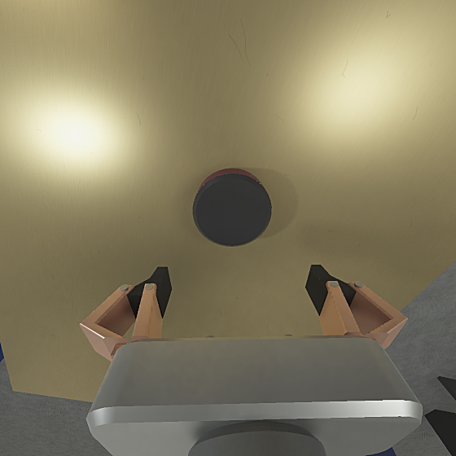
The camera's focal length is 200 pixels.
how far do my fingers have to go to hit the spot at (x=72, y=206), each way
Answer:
Go 19.5 centimetres to the left, 0.6 centimetres up and 11.7 centimetres forward.
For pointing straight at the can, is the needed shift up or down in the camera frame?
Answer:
Go up to aim at the can.
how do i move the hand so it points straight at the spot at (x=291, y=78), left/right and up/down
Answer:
Go 5.3 centimetres to the right and 13.2 centimetres up.
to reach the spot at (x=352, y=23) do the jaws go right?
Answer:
Yes.
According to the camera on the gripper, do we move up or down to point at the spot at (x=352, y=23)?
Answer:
Shift up, then it points at the spot at (x=352, y=23).
